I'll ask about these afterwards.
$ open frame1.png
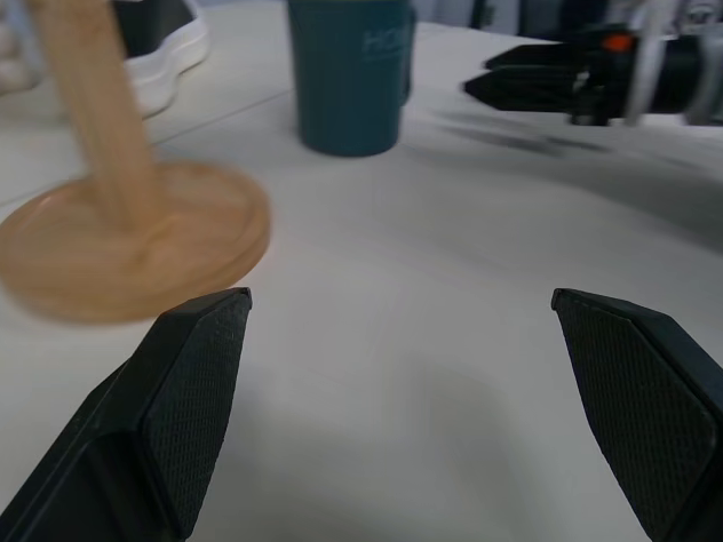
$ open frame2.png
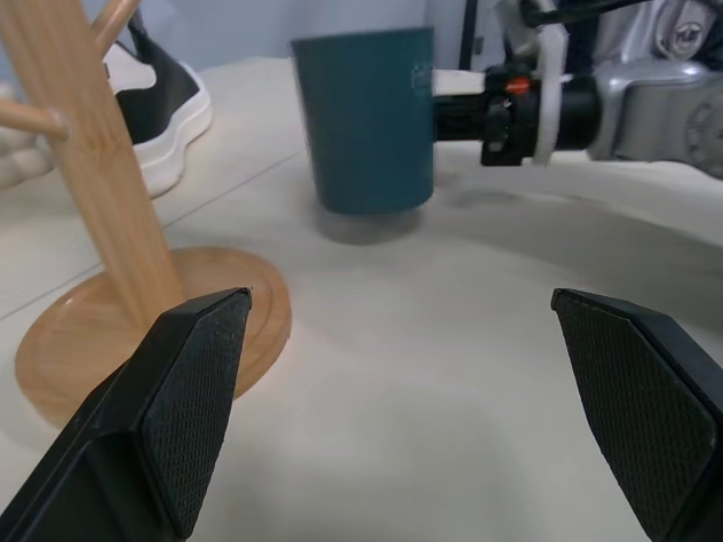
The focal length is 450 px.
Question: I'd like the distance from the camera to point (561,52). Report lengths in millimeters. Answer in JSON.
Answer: {"answer_mm": 251}

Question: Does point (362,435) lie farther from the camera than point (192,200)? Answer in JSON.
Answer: {"answer": false}

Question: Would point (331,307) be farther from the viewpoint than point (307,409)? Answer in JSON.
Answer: {"answer": true}

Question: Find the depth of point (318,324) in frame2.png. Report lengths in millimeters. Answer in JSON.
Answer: {"answer_mm": 230}

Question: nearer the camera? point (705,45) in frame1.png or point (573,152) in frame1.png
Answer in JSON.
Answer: {"answer": "point (705,45) in frame1.png"}

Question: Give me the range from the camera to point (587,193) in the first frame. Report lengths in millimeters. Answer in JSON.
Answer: {"answer_mm": 275}

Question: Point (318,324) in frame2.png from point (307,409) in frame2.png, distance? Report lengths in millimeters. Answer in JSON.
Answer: {"answer_mm": 53}

